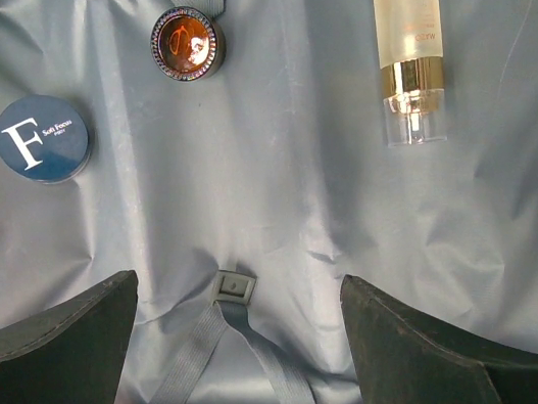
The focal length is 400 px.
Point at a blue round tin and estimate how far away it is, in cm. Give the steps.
Pixel: (42, 138)
Edges: (41, 95), (41, 181)
Span in pixels = 181 - 95 = 86 px
Real span ≈ 6.3 cm
Depth = focal length · real span / span in pixels = 400 · 6.3 / 86 = 29.3 cm
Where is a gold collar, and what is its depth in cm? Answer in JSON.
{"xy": [413, 76], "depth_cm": 23.9}
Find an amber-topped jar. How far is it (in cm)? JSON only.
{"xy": [186, 43], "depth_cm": 26.4}
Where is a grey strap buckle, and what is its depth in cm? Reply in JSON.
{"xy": [239, 285], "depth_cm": 30.1}
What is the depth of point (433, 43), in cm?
23.5
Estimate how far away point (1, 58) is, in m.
0.305
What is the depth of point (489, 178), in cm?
24.4
